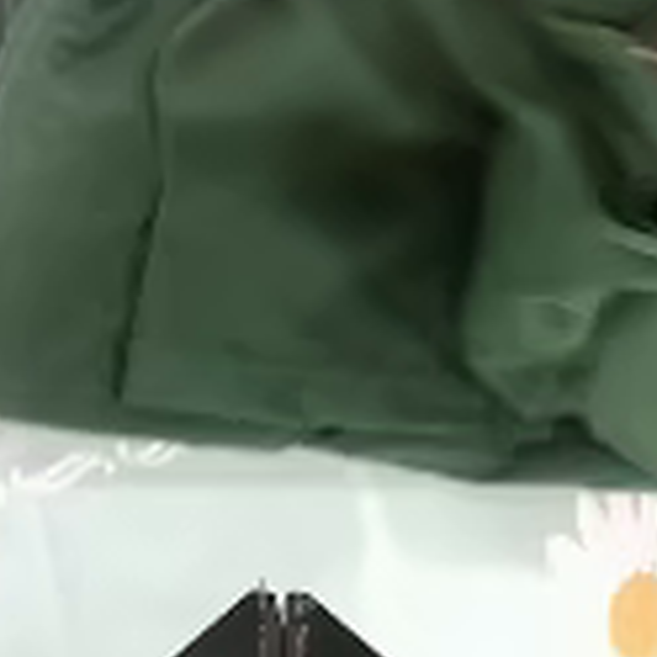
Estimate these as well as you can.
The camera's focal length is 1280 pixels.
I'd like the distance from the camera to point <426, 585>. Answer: 43.8 cm from the camera.
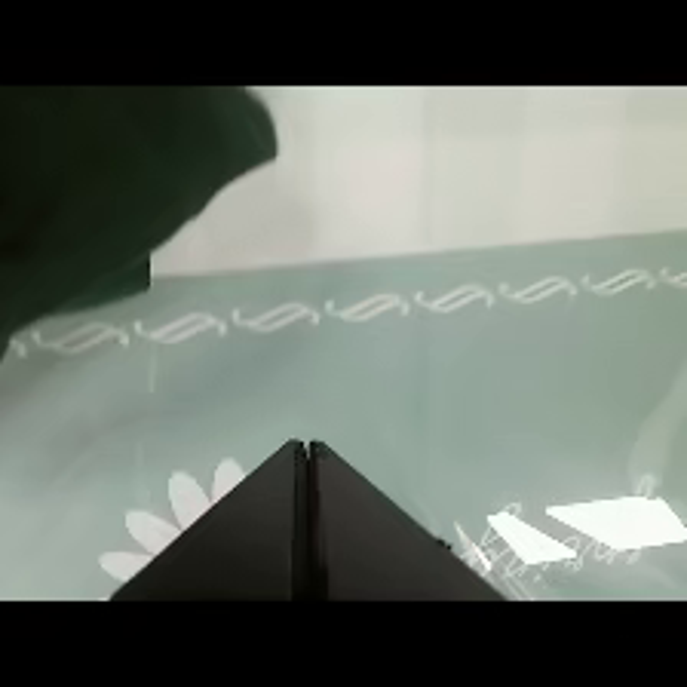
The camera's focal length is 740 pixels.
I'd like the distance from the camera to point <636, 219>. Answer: 28.7 cm from the camera.
